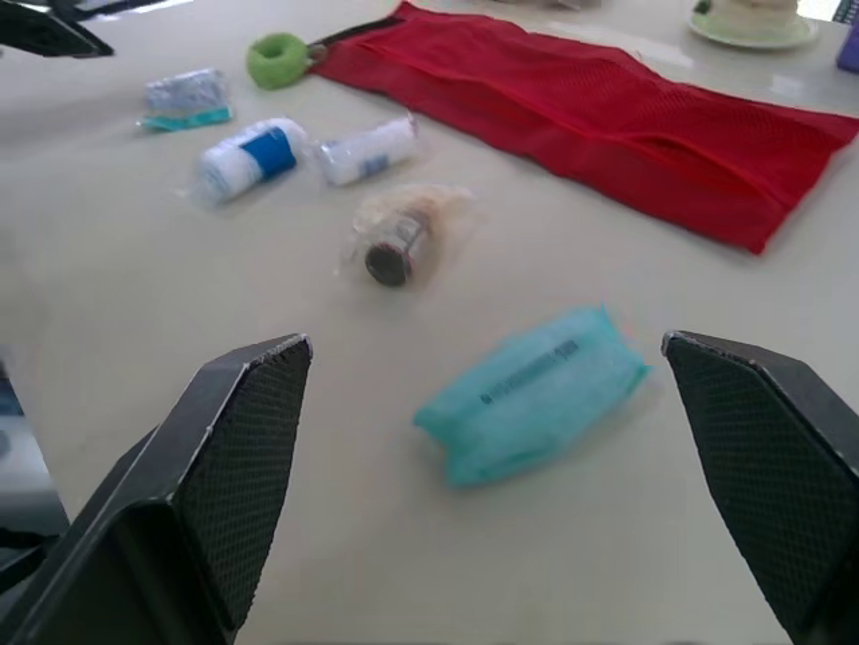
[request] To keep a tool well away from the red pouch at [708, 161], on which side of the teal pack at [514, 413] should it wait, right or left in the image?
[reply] Left
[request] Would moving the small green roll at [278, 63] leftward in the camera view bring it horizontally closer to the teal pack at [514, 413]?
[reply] No
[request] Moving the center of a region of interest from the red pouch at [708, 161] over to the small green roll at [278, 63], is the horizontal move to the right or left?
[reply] Left
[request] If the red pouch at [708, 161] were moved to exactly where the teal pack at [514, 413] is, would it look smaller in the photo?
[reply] No
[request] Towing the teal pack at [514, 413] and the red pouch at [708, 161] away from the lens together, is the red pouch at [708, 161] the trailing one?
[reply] No
